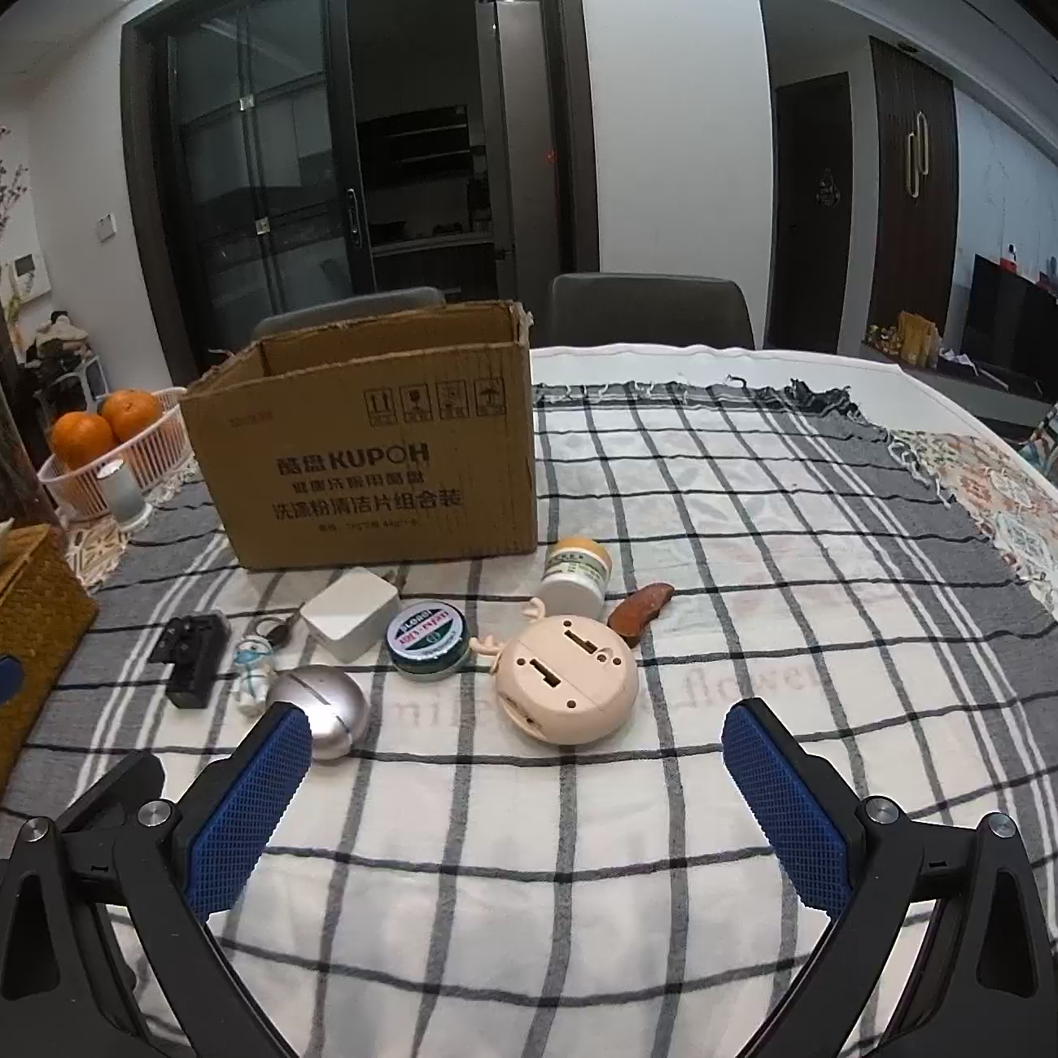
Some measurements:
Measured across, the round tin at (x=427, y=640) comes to 4.7 centimeters.
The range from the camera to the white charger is 29.0 centimeters.
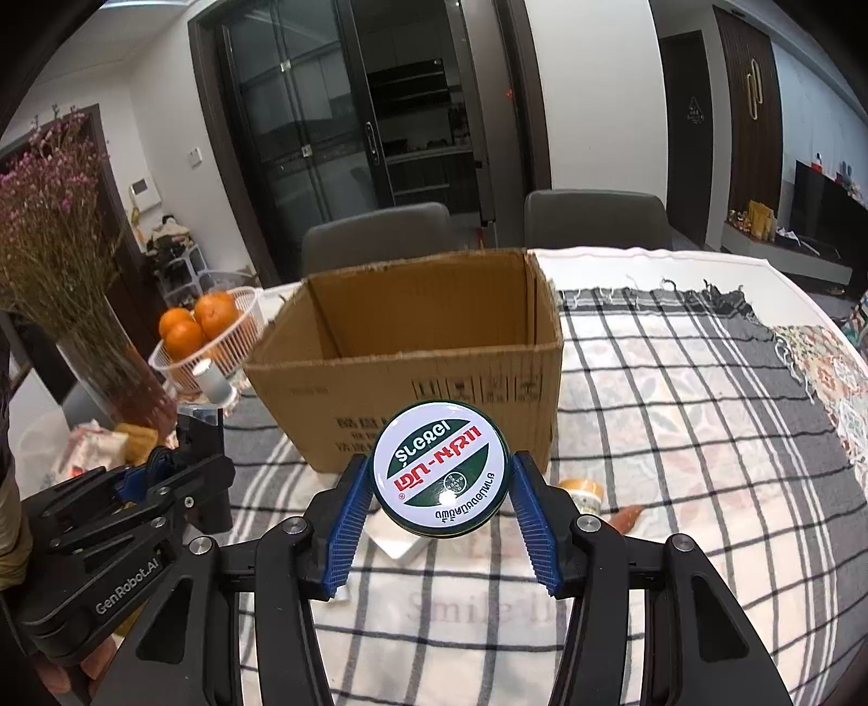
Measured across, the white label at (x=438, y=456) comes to 4.1 centimeters.
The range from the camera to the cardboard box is 37.3 centimeters.
